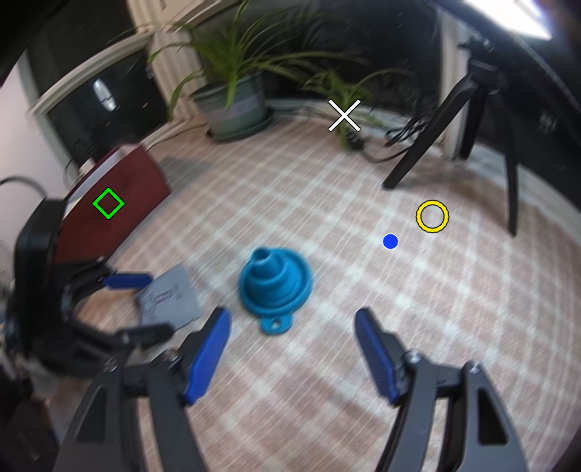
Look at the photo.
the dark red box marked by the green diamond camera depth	9 inches
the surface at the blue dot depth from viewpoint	8 inches
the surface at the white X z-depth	11 inches
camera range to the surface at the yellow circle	8 inches
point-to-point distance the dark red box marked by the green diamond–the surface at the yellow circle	16 inches
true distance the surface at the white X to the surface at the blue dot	8 inches
